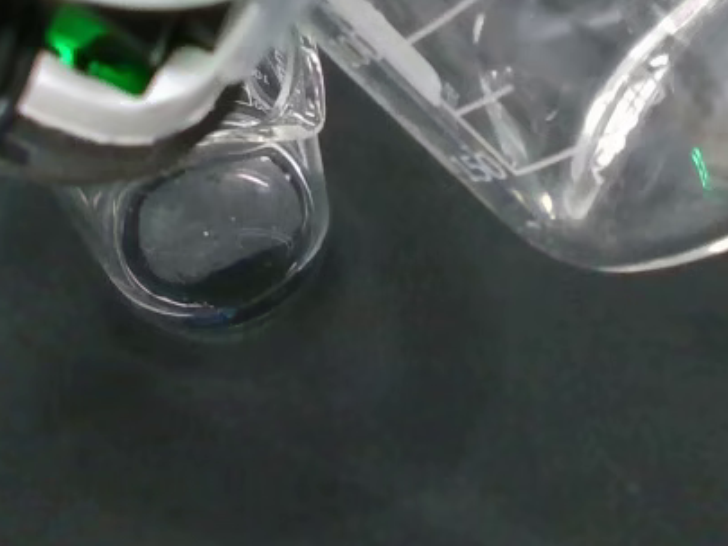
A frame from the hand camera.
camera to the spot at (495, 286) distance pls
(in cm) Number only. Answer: 29.9
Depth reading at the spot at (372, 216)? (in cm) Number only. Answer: 30.9
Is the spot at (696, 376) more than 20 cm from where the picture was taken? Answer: Yes
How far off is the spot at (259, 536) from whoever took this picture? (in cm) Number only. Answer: 27.5
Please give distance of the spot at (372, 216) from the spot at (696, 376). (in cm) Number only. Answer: 9.5
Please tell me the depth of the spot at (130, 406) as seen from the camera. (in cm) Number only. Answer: 28.9
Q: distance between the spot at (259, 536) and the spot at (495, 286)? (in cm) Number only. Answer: 9.0
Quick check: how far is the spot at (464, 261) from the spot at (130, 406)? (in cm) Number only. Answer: 9.8
